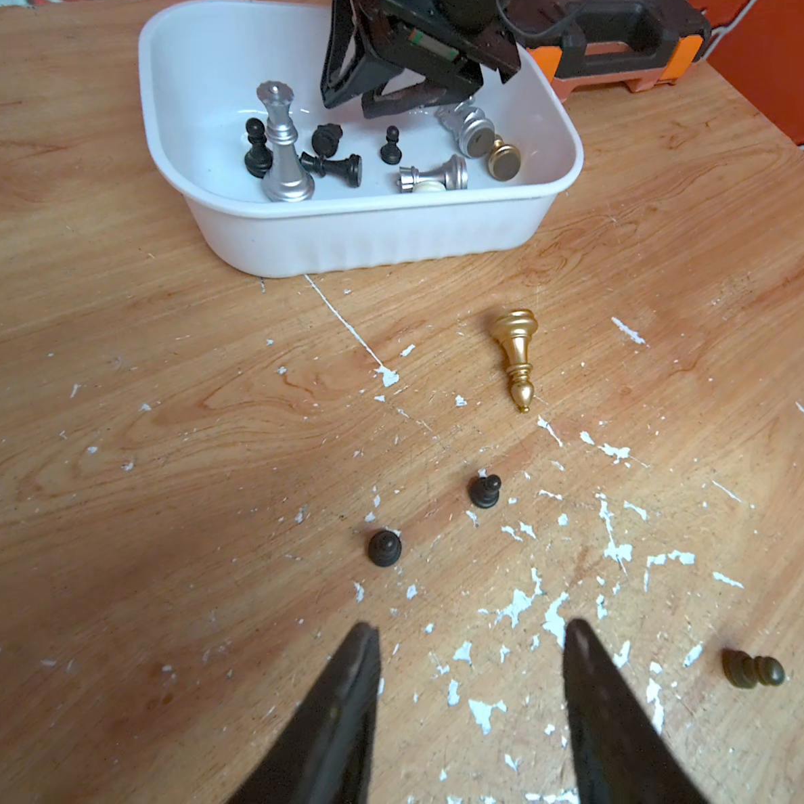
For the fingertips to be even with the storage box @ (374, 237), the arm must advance 21 cm.
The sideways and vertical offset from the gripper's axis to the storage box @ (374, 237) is 5 cm to the left and 4 cm up.
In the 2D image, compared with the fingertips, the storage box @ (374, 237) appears higher.
